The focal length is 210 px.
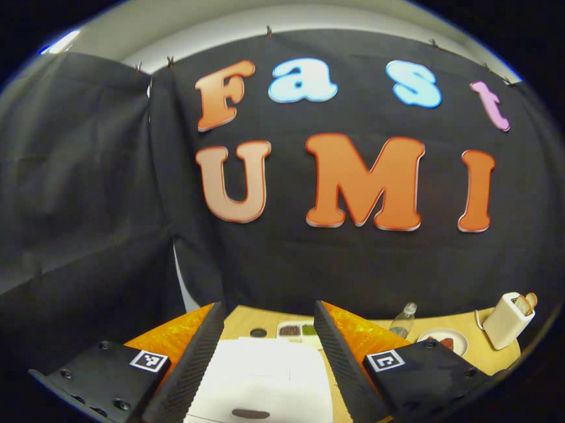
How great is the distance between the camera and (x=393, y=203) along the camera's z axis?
540mm

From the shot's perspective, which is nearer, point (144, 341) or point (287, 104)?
point (144, 341)

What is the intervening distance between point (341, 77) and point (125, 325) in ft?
4.33

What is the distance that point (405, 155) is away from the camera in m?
0.50

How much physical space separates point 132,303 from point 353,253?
87.4 cm

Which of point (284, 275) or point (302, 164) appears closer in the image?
point (302, 164)

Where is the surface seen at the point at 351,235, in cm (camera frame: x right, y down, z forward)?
(21.3, 8.1, 61.2)

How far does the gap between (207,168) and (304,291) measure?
650 millimetres

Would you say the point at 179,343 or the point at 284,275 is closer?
the point at 179,343

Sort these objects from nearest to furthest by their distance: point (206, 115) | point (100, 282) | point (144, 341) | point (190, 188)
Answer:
point (144, 341)
point (100, 282)
point (206, 115)
point (190, 188)

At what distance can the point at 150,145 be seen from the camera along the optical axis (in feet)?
2.60

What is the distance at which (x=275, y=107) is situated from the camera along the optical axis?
0.62 metres

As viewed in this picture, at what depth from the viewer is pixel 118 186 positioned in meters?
0.61

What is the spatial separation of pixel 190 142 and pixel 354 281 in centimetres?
88.1

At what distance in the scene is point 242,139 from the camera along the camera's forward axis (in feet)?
2.25

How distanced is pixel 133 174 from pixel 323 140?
0.75 metres

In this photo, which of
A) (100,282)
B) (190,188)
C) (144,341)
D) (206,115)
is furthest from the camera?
(190,188)

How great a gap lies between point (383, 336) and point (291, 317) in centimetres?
67.9

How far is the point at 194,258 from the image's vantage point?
37.33 inches

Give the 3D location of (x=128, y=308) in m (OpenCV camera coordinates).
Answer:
(-0.611, 0.440, 0.576)

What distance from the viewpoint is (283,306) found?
0.77 meters

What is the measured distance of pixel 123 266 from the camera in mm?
592

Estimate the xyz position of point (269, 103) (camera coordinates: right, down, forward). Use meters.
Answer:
(-0.036, -0.422, 0.629)
